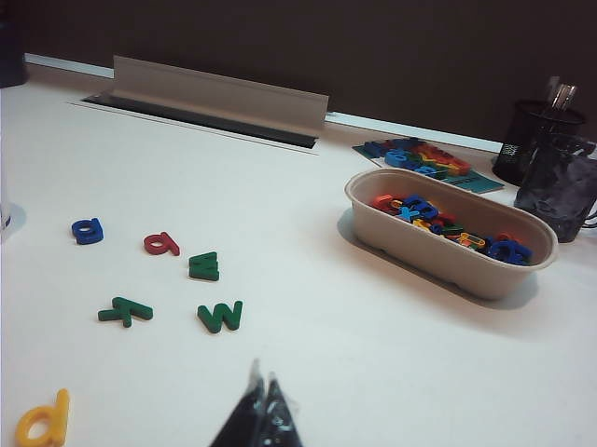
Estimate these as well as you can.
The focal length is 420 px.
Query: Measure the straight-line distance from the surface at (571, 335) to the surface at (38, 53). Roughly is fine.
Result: approx. 91 centimeters
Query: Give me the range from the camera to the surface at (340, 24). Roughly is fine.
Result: approx. 63 centimeters
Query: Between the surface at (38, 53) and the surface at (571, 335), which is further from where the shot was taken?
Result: the surface at (38, 53)
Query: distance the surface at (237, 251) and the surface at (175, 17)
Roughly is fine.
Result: approx. 49 centimeters
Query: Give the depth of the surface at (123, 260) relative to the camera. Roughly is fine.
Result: approx. 35 centimeters
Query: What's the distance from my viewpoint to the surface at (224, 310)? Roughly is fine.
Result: approx. 31 centimeters
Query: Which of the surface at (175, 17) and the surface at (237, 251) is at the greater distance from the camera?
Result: the surface at (175, 17)
